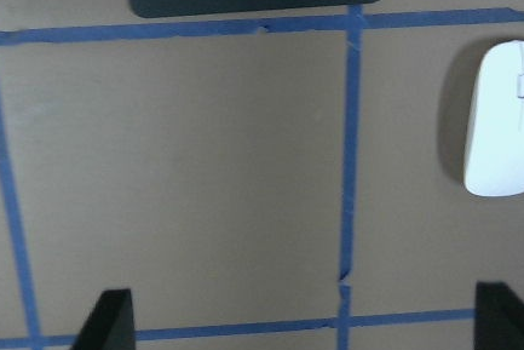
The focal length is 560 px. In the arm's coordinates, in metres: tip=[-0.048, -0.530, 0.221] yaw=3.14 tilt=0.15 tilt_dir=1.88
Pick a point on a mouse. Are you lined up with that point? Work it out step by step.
Mouse: at (518, 86)
Where the gripper would land: (260, 95)
Offset right in the image ≈ 0.167 m
Offset up in the image ≈ 0.005 m
Image right, in the arm's axes = (cos(yaw), sin(yaw)) = (cos(3.14), sin(3.14)) = (-1.000, 0.002)
Image up, in the arm's axes = (-sin(yaw), cos(yaw)) = (-0.002, -1.000)
Move = offset right · image right + offset up · image up = 0.167 · (-1.000, 0.002) + 0.005 · (-0.002, -1.000) = (-0.167, -0.005) m
Target = tip + move = (-0.048, -0.530) + (-0.167, -0.005) = (-0.215, -0.535) m
Distance to move = √((-0.167)² + (-0.005)²) = 0.167 m
Lined up (within 0.02 m)? 0.167 ≥ 0.02, so no
